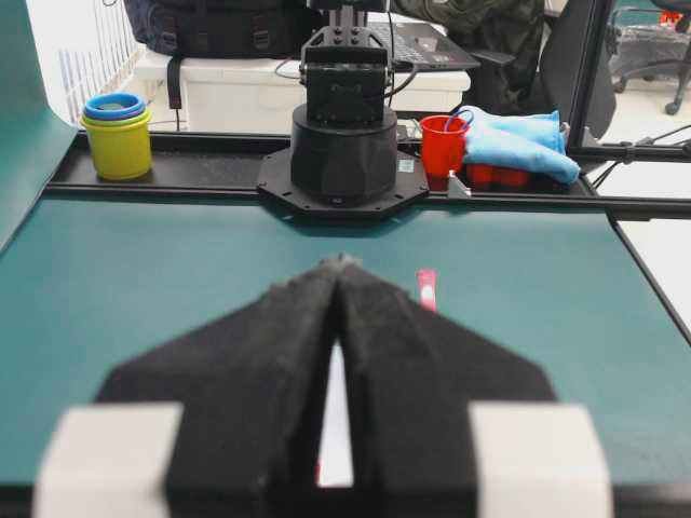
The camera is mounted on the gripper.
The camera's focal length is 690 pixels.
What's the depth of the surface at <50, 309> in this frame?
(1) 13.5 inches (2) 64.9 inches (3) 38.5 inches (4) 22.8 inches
4
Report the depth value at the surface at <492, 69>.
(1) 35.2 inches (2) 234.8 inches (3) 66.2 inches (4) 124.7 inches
3
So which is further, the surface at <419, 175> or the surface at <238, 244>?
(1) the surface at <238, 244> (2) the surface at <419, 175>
2
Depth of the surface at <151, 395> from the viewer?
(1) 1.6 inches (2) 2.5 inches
2
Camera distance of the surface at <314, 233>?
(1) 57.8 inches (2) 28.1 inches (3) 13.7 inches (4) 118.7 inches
2
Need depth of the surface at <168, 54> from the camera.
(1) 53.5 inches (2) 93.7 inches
1
